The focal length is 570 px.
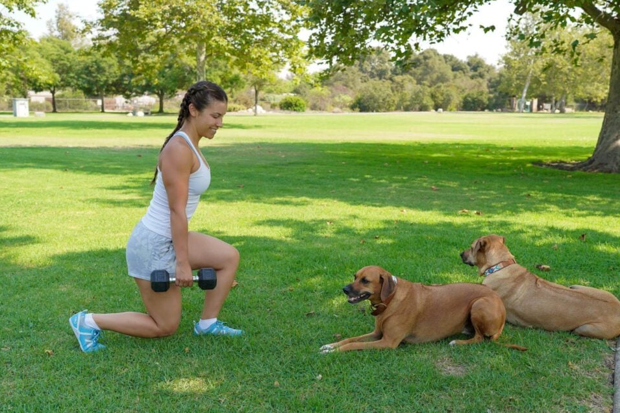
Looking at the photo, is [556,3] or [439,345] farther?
[556,3]

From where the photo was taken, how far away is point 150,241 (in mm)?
4339

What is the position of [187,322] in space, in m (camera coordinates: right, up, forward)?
(-1.10, -1.04, 5.13)

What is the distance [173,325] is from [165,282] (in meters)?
0.48

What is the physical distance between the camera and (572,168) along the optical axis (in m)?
16.7

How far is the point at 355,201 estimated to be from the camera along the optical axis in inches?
441

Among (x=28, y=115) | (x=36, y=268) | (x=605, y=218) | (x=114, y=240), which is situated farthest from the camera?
(x=28, y=115)

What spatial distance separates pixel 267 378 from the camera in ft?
13.4

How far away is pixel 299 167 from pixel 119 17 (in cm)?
2297

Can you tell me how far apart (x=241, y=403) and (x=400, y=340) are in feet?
4.84

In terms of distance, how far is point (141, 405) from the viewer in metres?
3.69

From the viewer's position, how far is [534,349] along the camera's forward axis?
4.56m

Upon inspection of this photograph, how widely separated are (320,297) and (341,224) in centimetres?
338

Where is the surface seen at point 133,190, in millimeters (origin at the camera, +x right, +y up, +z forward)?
(-3813, 350, 12332)

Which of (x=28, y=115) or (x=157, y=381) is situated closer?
(x=157, y=381)

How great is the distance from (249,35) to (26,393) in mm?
30242

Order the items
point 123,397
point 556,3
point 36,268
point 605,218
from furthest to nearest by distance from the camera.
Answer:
point 556,3 → point 605,218 → point 36,268 → point 123,397

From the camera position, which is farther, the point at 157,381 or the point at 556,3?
the point at 556,3

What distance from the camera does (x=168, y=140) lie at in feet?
14.2

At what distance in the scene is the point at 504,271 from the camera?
205 inches

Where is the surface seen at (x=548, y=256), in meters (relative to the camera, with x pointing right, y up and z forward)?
(2.98, -0.63, 7.19)

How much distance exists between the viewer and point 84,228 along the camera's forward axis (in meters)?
8.66

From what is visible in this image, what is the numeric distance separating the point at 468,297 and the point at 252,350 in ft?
6.00
